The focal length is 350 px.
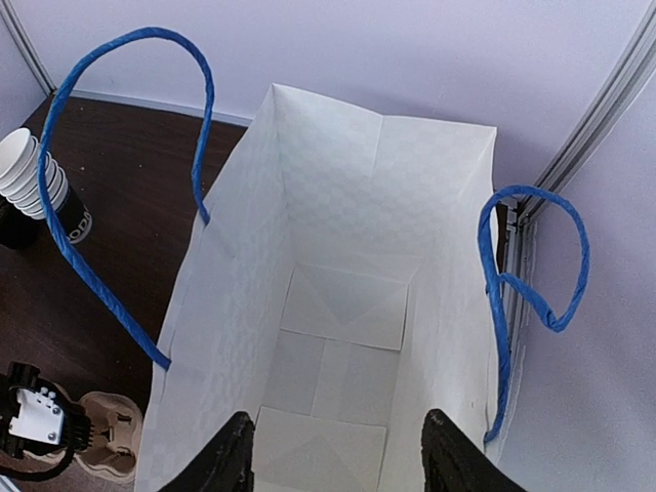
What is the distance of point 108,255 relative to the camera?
0.450 m

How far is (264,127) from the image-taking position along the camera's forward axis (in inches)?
8.61

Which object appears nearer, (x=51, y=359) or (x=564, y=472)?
(x=564, y=472)

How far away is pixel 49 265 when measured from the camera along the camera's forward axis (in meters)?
0.436

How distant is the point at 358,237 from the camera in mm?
360

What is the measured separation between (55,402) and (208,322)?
0.218 m

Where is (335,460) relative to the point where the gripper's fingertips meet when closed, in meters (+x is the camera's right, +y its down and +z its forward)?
(0.001, 0.191, 0.250)

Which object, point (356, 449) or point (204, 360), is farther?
point (356, 449)

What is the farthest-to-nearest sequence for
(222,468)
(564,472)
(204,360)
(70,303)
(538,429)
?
(70,303) → (538,429) → (564,472) → (204,360) → (222,468)

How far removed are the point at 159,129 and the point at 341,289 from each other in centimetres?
45.4

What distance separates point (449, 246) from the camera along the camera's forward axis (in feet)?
0.919

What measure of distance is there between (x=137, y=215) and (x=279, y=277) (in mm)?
287

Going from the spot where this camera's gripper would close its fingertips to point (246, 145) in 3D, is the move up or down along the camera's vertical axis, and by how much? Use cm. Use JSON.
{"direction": "up", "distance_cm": 11.3}

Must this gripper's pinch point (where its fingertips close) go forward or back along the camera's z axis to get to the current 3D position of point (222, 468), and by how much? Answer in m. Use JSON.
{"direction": "back", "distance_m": 0.028}

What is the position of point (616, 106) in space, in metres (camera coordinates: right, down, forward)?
(0.344, -0.167, 0.301)

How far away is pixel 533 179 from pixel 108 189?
707mm

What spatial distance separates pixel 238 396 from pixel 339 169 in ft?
0.648

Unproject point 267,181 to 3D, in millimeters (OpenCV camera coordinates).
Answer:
(-49, -46, 254)

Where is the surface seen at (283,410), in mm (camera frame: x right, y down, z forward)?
(-57, 192, 367)

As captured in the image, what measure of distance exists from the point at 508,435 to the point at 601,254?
257 mm

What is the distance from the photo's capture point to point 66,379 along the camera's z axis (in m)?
0.358

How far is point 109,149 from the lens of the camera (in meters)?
0.552

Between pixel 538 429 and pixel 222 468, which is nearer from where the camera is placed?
pixel 222 468

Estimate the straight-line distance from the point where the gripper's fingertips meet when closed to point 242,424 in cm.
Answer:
2.8

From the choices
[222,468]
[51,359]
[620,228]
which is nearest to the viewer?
[222,468]

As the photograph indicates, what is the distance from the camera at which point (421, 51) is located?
384 millimetres

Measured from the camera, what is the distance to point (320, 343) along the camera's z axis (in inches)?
15.96
